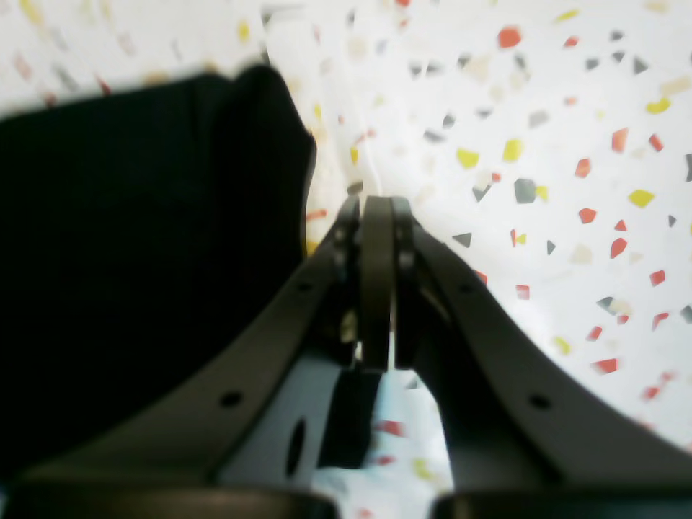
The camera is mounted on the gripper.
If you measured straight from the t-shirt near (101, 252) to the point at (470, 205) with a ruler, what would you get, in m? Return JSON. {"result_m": 0.206}
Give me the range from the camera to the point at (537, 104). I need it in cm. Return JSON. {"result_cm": 20.4}
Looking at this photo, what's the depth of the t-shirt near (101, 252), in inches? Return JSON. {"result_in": 9.2}
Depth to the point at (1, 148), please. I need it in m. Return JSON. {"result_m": 0.238}
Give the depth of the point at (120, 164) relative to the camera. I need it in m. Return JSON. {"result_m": 0.231}
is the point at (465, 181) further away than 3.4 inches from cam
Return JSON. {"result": true}
